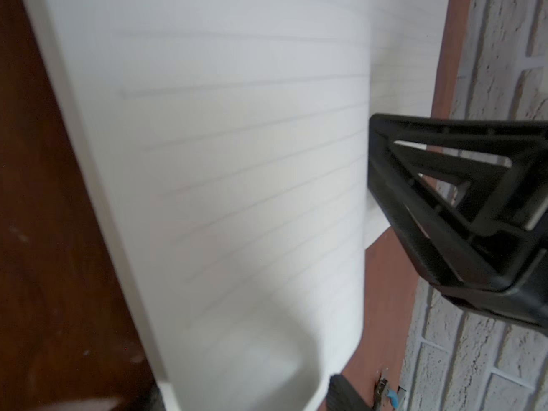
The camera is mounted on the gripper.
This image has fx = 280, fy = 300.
(1) how should the end effector move to reach the notebook, relative to itself
Use centimeters. Positive means right and up and forward.
Solution: [-0.7, 8.7, 0.5]
